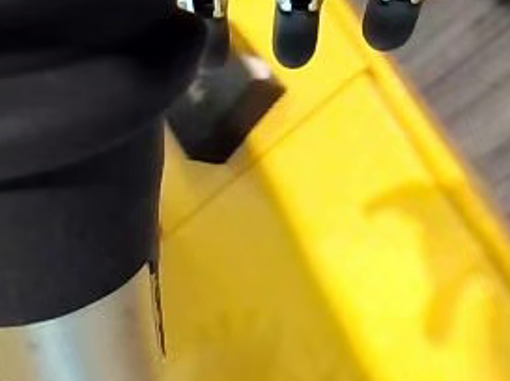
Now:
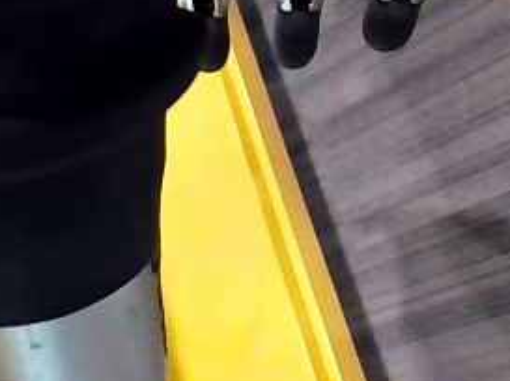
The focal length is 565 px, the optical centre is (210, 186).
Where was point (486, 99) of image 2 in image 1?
out of view
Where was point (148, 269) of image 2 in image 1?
on the gripper
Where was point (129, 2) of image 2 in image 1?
on the gripper
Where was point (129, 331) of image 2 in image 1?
on the gripper
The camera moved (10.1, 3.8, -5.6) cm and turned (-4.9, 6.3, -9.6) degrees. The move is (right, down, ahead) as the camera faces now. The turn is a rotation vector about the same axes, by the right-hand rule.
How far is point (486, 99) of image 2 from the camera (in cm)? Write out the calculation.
In image 1: out of view, so can't triangulate
Depth ≈ 60.3 cm
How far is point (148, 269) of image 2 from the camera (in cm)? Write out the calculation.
In image 1: it moves with the camera, so can't triangulate
Depth ≈ 7.3 cm
